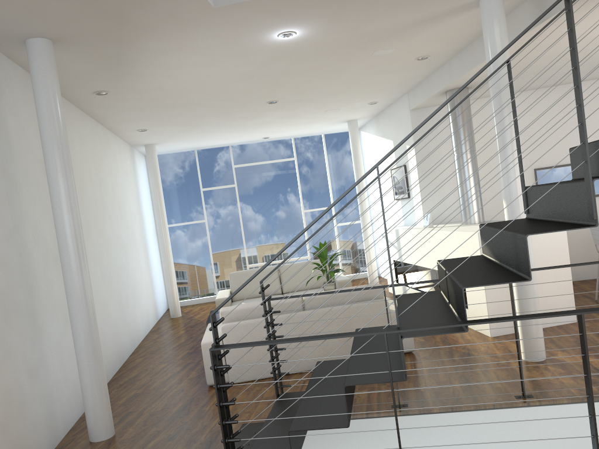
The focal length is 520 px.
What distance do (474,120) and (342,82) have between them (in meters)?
1.81

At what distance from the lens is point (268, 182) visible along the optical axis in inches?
328

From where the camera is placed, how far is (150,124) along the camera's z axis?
228 inches

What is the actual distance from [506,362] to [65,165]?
3.08 meters

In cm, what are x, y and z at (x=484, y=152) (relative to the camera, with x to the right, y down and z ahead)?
(212, -98, 594)

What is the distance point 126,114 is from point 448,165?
3.57m

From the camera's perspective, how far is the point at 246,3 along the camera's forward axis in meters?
2.93

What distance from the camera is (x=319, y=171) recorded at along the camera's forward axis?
8.42 meters

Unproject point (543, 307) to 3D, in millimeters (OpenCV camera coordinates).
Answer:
(1965, 563, 4183)

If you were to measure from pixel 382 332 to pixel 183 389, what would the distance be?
242 cm

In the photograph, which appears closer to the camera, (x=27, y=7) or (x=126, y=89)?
(x=27, y=7)

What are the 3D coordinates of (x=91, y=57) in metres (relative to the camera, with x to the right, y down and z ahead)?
(-1.38, -1.20, 3.43)

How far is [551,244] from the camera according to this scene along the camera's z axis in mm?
4178

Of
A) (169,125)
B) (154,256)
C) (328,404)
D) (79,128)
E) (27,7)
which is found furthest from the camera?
(154,256)

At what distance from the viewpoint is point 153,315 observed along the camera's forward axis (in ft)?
22.4

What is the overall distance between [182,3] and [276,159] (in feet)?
18.1

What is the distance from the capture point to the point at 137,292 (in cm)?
606

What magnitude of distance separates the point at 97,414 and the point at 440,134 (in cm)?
464

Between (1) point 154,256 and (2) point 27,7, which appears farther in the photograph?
(1) point 154,256

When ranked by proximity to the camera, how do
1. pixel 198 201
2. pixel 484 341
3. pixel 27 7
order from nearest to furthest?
pixel 27 7
pixel 484 341
pixel 198 201

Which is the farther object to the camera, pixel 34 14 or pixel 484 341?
pixel 484 341

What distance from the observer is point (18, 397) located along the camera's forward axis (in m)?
2.73

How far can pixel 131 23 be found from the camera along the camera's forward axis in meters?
2.99
